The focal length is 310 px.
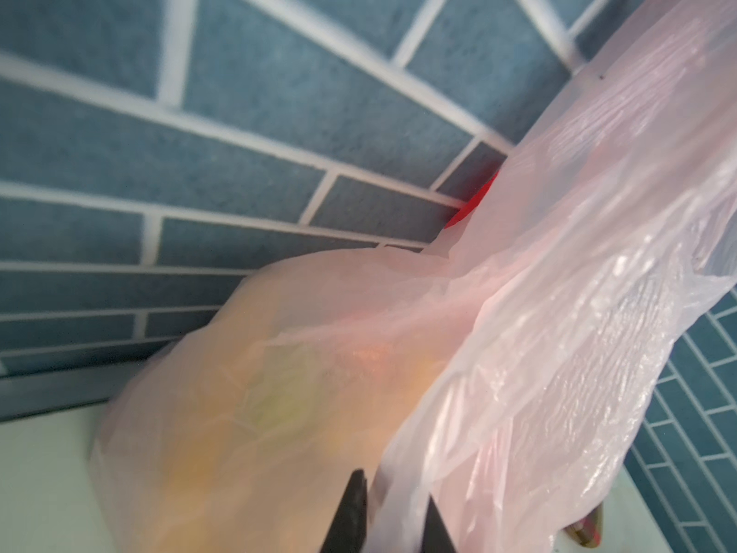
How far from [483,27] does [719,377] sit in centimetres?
64.8

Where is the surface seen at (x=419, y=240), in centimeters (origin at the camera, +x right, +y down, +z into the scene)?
(3.8, -2.3, 22.6)

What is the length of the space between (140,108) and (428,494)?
12.7cm

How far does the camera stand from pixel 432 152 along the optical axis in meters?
0.16

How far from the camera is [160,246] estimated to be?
14.7 cm

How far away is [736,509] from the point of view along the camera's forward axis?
0.43 meters

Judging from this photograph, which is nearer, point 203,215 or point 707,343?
point 203,215

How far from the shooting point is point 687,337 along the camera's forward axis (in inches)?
18.55

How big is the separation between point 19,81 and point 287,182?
0.249 feet

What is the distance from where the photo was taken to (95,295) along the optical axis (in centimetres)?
15.7

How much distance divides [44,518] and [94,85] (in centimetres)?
19.3

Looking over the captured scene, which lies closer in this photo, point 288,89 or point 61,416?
point 288,89

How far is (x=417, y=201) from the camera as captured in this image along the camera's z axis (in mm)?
186

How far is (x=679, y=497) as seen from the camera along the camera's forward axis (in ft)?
1.59

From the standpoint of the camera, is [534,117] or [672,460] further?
[672,460]

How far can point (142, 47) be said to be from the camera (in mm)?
88

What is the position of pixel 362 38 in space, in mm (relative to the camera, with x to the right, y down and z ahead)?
(-2, -71, 105)

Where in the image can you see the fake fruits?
(283, 397)
